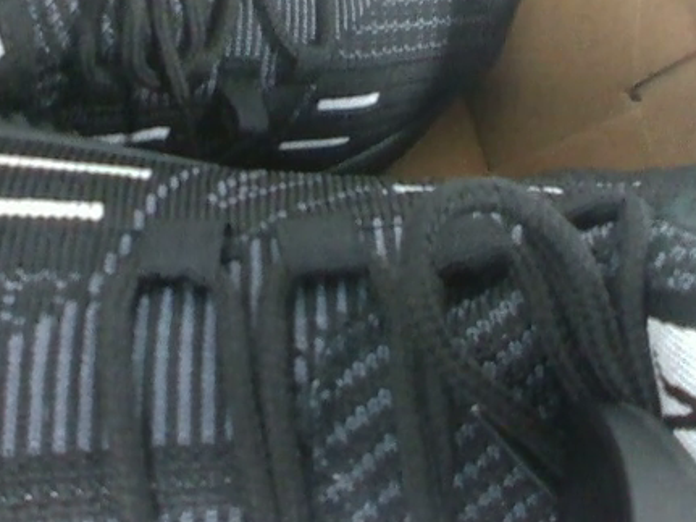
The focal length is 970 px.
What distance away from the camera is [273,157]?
0.231 meters

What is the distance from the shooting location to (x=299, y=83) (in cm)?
21.7

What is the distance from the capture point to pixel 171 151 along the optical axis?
0.204 meters

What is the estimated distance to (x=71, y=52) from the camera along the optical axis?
16.6cm

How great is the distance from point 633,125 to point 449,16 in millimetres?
56

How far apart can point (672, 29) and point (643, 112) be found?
0.022 metres

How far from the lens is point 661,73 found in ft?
0.832

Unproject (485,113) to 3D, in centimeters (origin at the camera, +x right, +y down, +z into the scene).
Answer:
(4.3, -4.6, 30.8)

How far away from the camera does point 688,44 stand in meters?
0.245

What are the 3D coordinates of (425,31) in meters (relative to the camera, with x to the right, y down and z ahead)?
(0.020, -0.059, 0.252)

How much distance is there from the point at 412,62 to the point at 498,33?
0.043 metres

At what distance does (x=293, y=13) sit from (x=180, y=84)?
0.133ft

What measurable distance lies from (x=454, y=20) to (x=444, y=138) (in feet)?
0.175

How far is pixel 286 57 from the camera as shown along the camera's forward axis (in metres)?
0.211

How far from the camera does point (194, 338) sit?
0.399 feet

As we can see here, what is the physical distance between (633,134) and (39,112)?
159 millimetres

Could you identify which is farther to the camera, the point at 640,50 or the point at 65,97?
the point at 640,50

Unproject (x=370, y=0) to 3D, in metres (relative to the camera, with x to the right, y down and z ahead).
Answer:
(0.005, -0.061, 0.232)

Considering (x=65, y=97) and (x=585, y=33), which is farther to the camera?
(x=585, y=33)

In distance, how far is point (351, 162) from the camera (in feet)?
0.851
